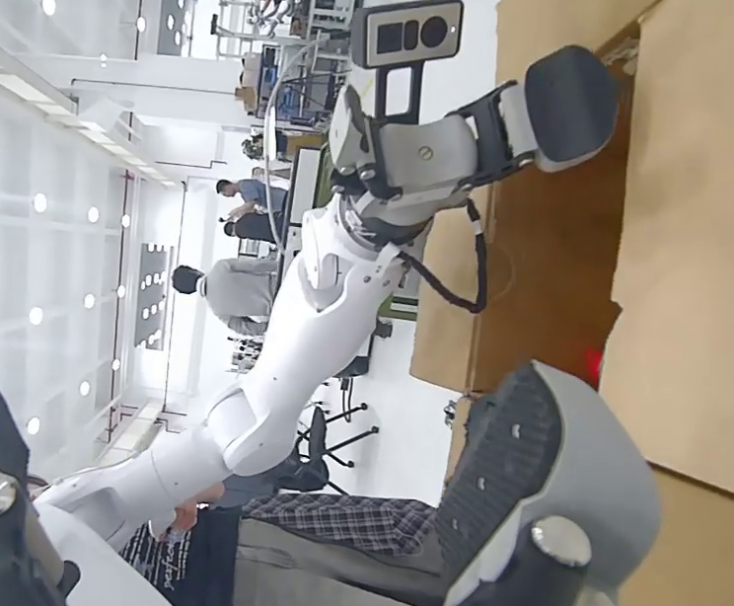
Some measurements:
What's the distance to the spot at pixel (602, 224) from the camera position in inches? Round it.

20

Estimate the distance that separates the spot at pixel (454, 11) and the spot at pixel (453, 375). Answer in inches. Round it.

12

Next: the spot at pixel (454, 11) or the spot at pixel (336, 326), which is closer to the camera?

spot at pixel (454, 11)

Report the depth value at the spot at pixel (144, 324). Answer in inches. Round it.

257

how much farther is the spot at pixel (453, 375) compared to the spot at pixel (488, 487)
Answer in inches. Round it.

16

Let me check the distance from the spot at pixel (336, 326) to the spot at pixel (496, 472). Answer in inches. Round it.

15

